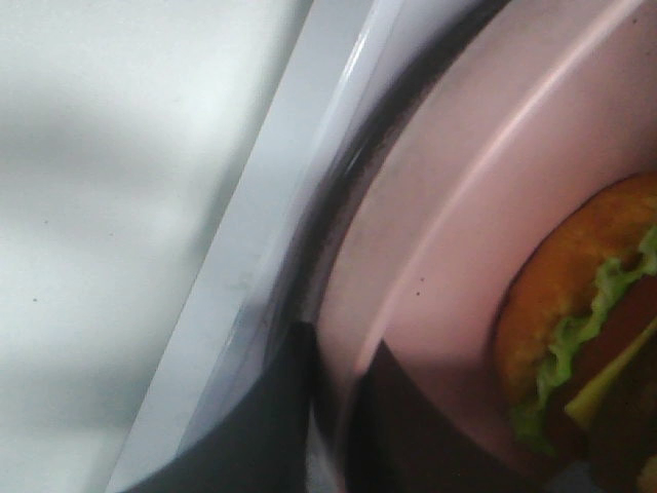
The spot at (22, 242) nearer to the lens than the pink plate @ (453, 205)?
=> No.
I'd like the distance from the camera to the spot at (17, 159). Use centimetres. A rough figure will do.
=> 14 centimetres.
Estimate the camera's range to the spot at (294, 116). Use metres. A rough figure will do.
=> 0.14 metres.
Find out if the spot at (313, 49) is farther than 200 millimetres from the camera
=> No.
